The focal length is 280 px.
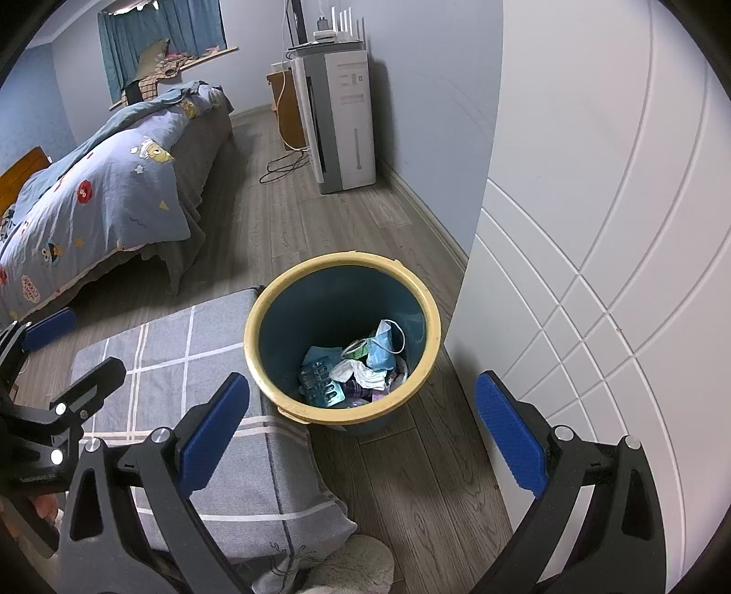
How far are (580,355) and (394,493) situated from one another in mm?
408

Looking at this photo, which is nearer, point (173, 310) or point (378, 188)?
point (173, 310)

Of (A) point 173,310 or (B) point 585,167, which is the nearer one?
(B) point 585,167

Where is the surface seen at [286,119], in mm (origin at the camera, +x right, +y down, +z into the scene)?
(-425, -1006, 1297)

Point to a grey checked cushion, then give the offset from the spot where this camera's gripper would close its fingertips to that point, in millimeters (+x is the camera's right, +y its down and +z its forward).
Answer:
(164,391), offset (-311, 109, 213)

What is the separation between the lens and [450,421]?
19.91 inches

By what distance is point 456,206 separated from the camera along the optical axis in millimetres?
659

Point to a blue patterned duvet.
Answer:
(104, 192)

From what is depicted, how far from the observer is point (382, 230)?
0.89 meters

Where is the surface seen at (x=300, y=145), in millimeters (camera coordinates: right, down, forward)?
(-359, -902, 1443)

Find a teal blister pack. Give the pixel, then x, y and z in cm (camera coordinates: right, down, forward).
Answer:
(320, 383), at (-7.3, 14.6, 46.7)

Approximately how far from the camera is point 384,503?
1.371ft

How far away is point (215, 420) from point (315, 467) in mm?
366

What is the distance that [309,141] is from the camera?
0.92 metres

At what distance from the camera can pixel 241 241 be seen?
92.8 centimetres

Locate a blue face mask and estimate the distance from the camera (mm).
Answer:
(381, 347), 471 mm

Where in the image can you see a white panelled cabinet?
(617, 228)

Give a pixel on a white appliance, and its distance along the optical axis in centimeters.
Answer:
(342, 118), 84.4 centimeters

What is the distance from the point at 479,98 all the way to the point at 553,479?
0.60 m

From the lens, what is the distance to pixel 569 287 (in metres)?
0.21

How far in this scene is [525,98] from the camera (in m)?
0.18

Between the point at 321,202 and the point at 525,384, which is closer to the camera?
the point at 525,384

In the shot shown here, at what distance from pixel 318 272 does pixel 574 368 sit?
14.75 inches
